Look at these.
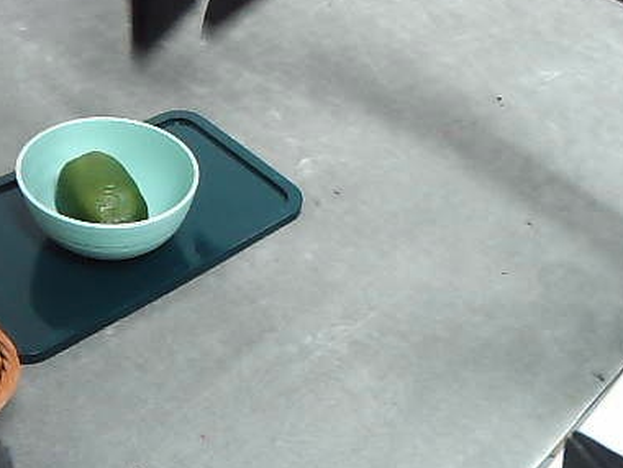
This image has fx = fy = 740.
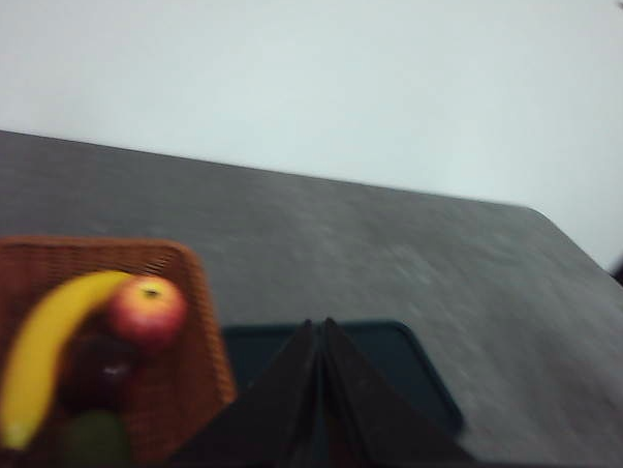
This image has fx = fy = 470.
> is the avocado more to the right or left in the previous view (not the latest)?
left
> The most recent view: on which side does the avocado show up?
left
